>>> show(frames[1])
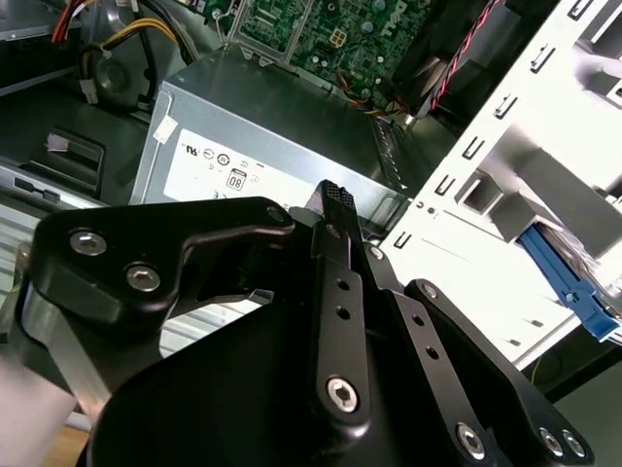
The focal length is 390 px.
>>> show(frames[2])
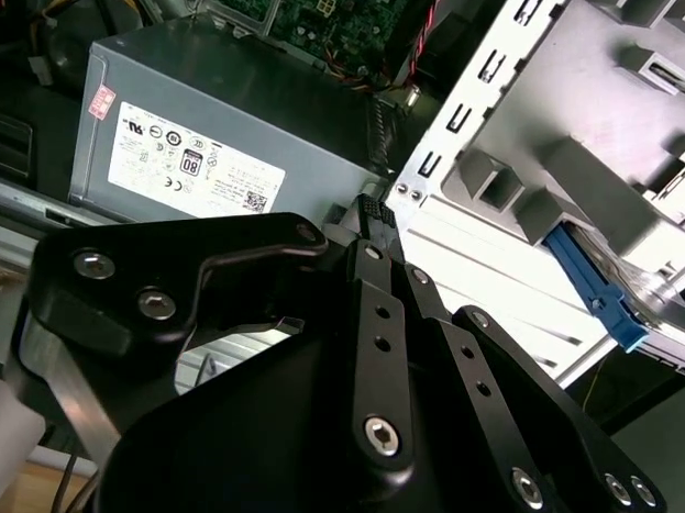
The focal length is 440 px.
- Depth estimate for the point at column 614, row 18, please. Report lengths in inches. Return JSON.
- {"estimate_in": 12}
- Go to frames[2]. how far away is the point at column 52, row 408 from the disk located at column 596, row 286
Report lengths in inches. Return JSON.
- {"estimate_in": 12}
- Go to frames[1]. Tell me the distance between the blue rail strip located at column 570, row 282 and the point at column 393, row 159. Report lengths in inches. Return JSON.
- {"estimate_in": 7}
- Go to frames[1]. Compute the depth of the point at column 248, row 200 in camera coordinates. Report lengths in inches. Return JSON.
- {"estimate_in": 4}
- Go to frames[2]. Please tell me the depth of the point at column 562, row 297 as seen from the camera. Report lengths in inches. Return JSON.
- {"estimate_in": 17}
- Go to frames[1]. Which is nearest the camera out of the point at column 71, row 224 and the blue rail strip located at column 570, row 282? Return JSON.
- {"estimate": "point at column 71, row 224"}
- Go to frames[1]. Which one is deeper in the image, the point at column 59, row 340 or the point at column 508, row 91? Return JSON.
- {"estimate": "point at column 508, row 91"}
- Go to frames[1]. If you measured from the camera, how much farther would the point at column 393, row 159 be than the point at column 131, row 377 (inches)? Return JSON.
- {"estimate_in": 8}
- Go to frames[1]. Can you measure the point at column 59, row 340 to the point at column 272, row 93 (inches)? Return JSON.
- {"estimate_in": 8}
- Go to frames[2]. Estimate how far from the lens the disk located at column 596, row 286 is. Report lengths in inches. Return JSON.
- {"estimate_in": 11}
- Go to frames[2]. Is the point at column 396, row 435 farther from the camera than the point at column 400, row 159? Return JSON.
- {"estimate": false}
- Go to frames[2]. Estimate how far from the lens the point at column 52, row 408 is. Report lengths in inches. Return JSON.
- {"estimate_in": 3}
